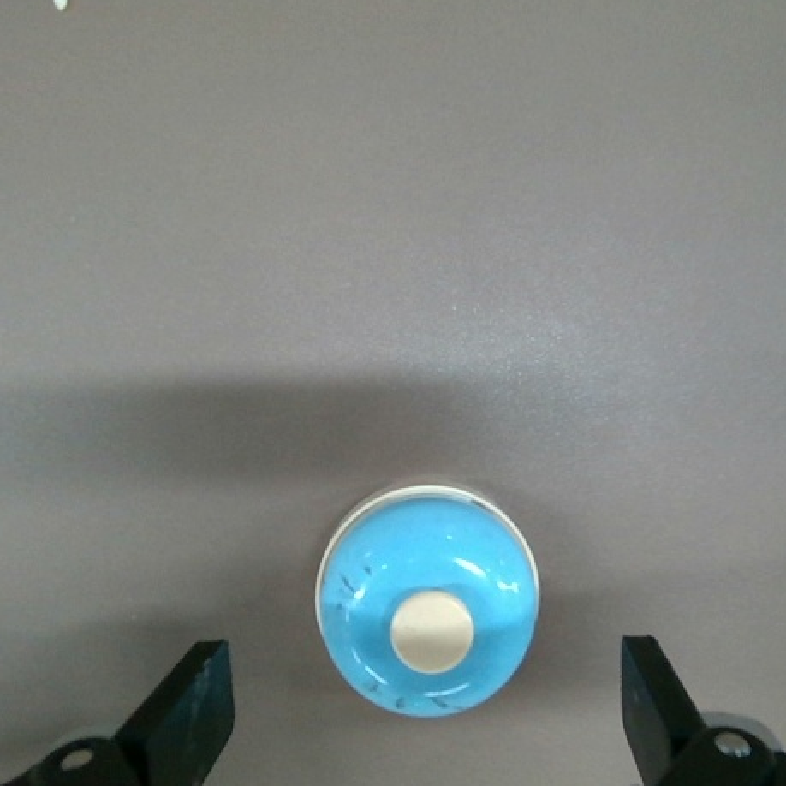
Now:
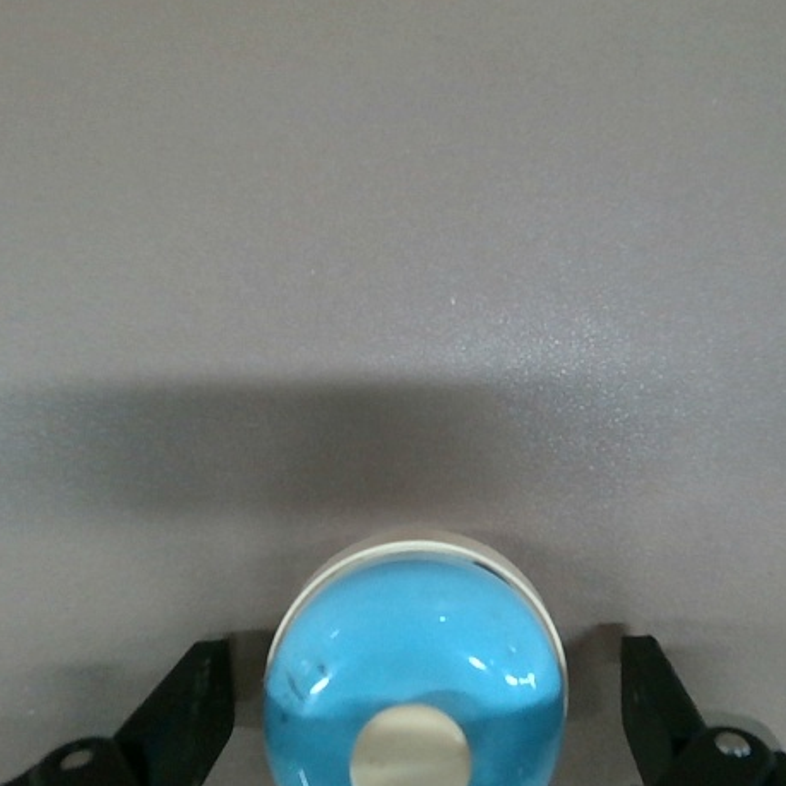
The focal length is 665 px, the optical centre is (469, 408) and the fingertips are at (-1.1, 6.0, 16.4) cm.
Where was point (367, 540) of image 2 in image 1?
[387, 488]
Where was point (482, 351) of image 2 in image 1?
[476, 345]
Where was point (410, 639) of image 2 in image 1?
[427, 551]
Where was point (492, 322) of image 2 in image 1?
[484, 324]
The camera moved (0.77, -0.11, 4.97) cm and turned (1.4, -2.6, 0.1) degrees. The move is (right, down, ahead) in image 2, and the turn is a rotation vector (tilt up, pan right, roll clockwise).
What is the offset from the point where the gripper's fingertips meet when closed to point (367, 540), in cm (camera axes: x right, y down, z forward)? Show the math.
Match in image 1: (387, 488)
Lens distortion: small
With the camera's turn undone = (387, 488) rotated by (-1.4, 2.6, -0.1) degrees = (417, 504)
Disparity in x = 417 - 367 = 50 px
Pixels from centre = 417 - 469 = -52 px
Depth = (focal length · move right - pixels from centre · move ahead) / disparity = (665 · 0.77 - (-52) · 4.97) / 50 = (512.05 - (-258.44)) / 50 = 770.49 / 50 = 15.4 cm
Right of the camera = (x - centre x) · depth / focal length = (367 - 469) · 15.4 / 665 = -2.4 cm
Down from the camera = (y - centre y) · depth / focal length = (540 - 408) · 15.4 / 665 = 3.1 cm
From the fingertips = (right, down, depth) - fingertips = (-2.4, 3.1, 15.4) - (-1.1, 6.0, 16.4) = (-1.3, -2.9, -1.0) cm
Between the fingers? no
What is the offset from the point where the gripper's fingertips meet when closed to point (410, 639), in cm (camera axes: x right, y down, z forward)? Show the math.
Match in image 1: (427, 551)
Lens distortion: small
With the camera's turn undone = (427, 551) rotated by (-1.4, 2.6, -0.1) degrees = (457, 568)
Disparity in y = 568 - 639 = -71 px
Pixels from centre = 568 - 408 = 160 px
Depth = (focal length · move down - pixels from centre · move ahead) / disparity = (665 · (-0.11) - 160 · 4.97) / (-71) = (-73.15 - 795.2) / (-71) = -868.35 / (-71) = 12.2 cm
Right of the camera = (x - centre x) · depth / focal length = (410 - 469) · 12.2 / 665 = -1.1 cm
Down from the camera = (y - centre y) · depth / focal length = (639 - 408) · 12.2 / 665 = 4.2 cm
From the fingertips = (right, down, depth) - fingertips = (-1.1, 4.2, 12.2) - (-1.1, 6.0, 16.4) = (0.0, -1.8, -4.2) cm
Between the fingers? no
